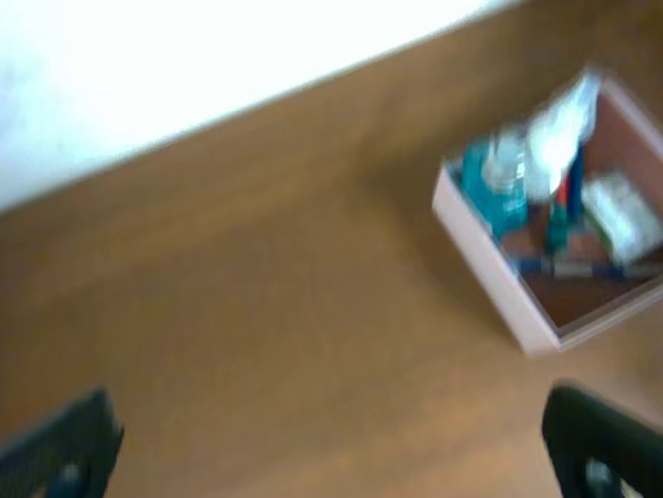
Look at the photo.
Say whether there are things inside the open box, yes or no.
Yes
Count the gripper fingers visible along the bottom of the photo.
Two
Looking at this photo, what's the depth of the container at pixel 499,299?
Around 45.9 cm.
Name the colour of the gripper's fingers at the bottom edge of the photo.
Black
Which one's nearer, the spot at 170,392 or the spot at 406,71?
Closer: the spot at 170,392
